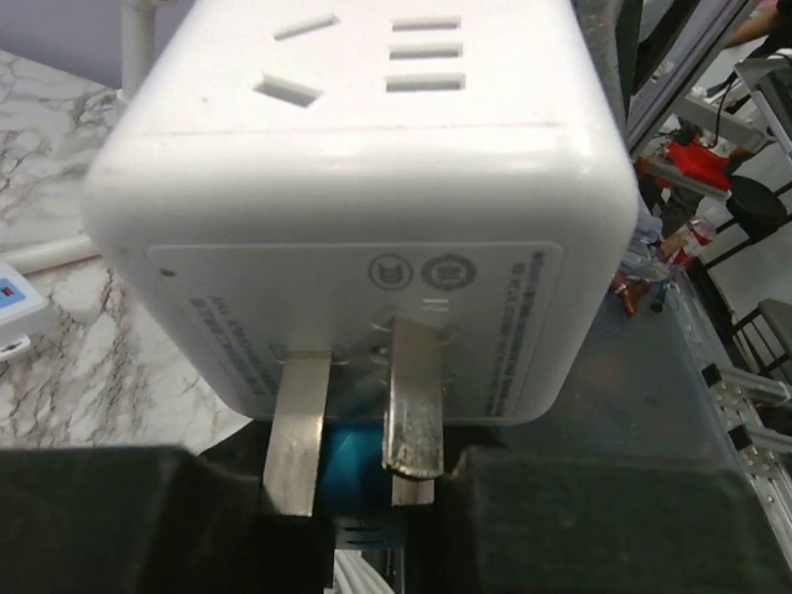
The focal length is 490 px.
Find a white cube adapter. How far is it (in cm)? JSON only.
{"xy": [323, 170], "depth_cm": 4.9}
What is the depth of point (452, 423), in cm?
8.5
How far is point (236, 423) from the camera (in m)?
0.47
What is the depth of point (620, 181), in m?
0.05
